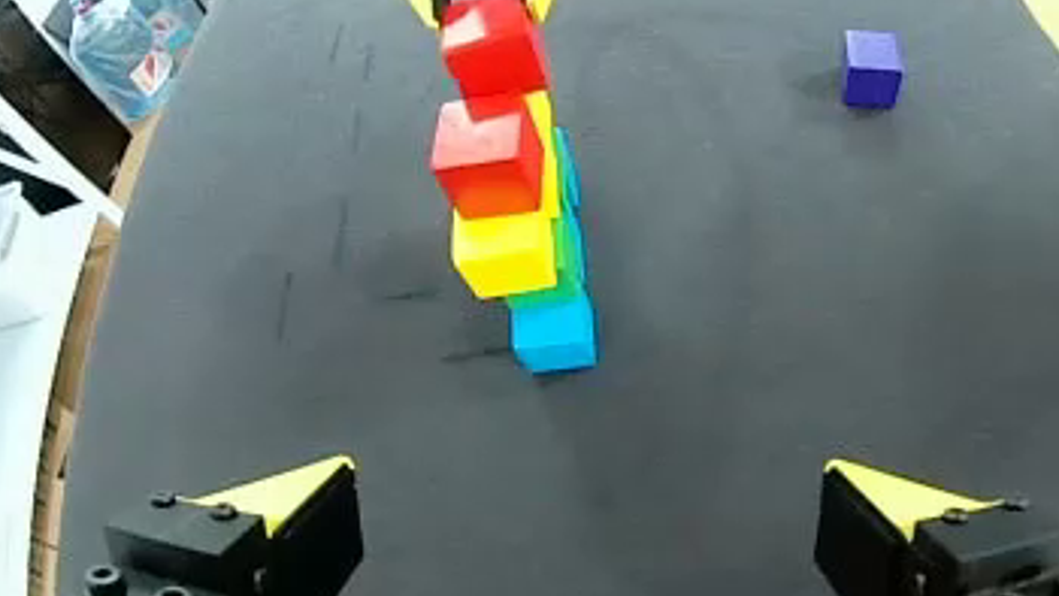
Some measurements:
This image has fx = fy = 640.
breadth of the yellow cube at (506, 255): 35 mm
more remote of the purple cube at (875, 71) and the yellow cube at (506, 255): The purple cube
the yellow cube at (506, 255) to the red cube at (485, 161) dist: 34 mm
